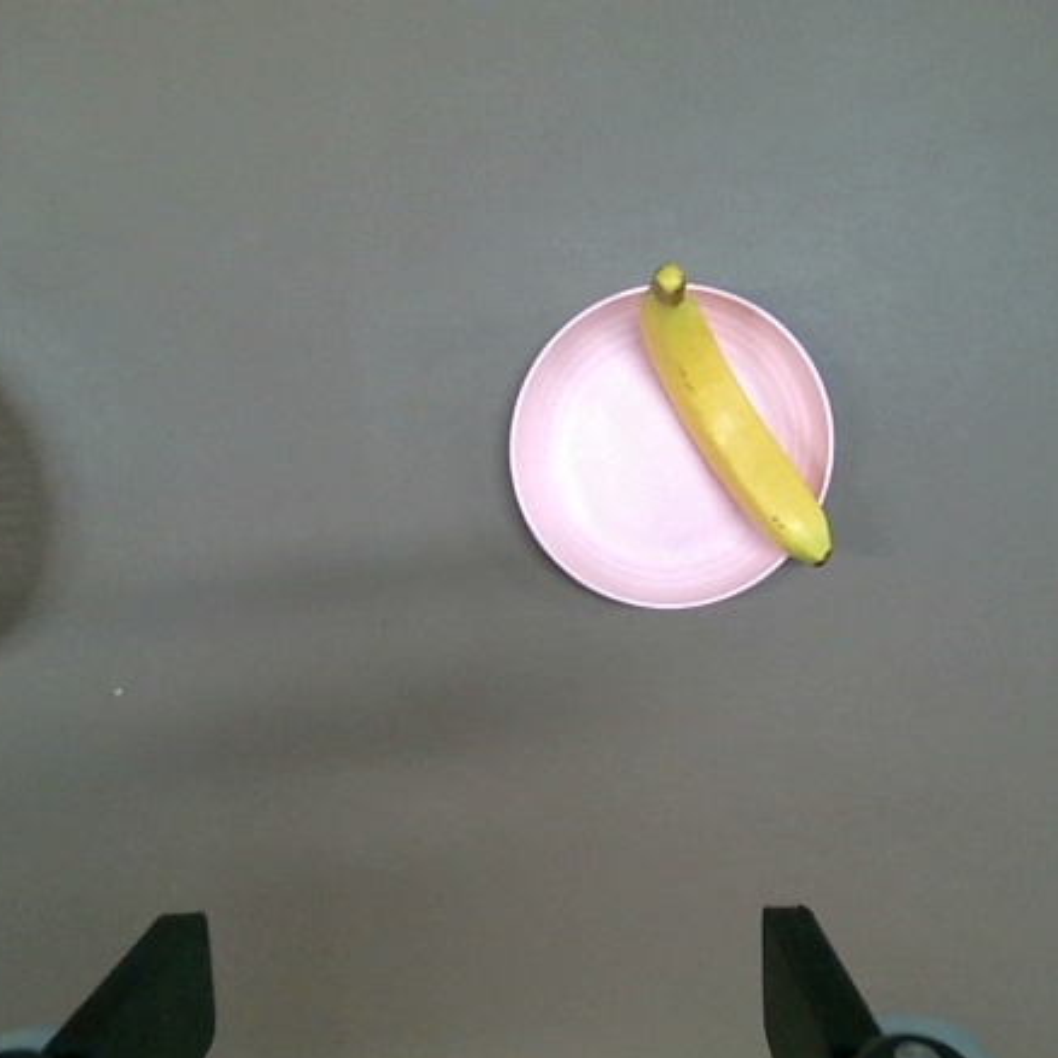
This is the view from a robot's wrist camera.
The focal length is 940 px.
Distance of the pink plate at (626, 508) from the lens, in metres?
About 0.597 m
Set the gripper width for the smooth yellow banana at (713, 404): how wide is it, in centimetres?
About 3.7 cm
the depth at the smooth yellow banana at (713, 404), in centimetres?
About 54.0 cm
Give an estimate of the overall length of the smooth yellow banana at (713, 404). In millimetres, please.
About 181 mm
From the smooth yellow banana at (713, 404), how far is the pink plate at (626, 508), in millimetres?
About 91 mm
